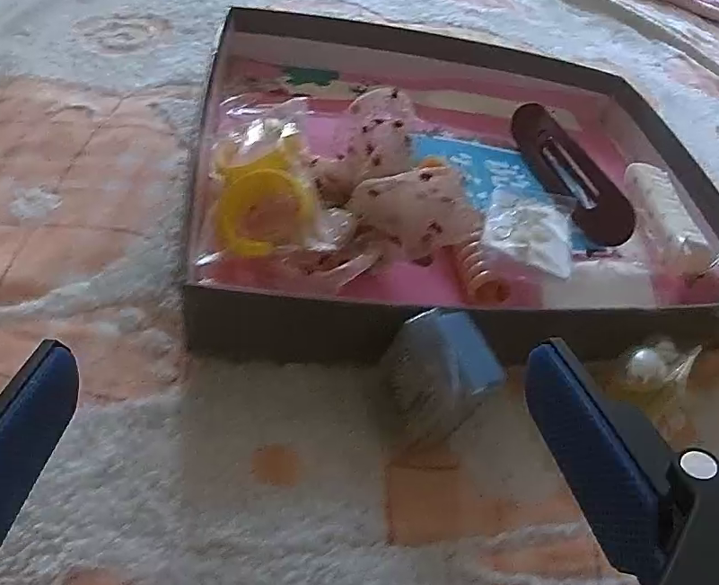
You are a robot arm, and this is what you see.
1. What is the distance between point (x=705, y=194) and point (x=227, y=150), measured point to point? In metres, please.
approximately 0.29 m
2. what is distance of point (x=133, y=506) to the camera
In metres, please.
approximately 0.15 m
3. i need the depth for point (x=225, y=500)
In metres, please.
approximately 0.16 m
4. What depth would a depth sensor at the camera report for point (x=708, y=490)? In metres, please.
approximately 0.07 m
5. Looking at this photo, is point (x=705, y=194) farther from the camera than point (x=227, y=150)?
yes
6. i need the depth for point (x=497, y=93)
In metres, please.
approximately 0.37 m
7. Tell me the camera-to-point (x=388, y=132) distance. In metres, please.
approximately 0.24 m
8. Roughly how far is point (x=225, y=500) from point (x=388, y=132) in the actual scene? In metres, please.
approximately 0.17 m
